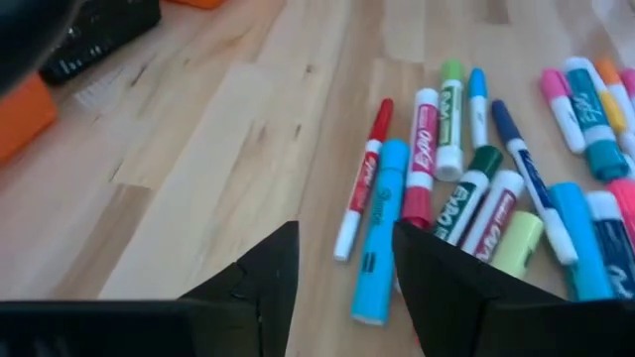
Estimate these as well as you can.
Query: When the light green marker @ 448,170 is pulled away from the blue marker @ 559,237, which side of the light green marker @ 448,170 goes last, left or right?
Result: right
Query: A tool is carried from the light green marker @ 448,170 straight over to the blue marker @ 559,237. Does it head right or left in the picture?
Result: right
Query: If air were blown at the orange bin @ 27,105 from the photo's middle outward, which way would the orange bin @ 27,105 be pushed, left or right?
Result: left
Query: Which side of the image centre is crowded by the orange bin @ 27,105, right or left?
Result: left
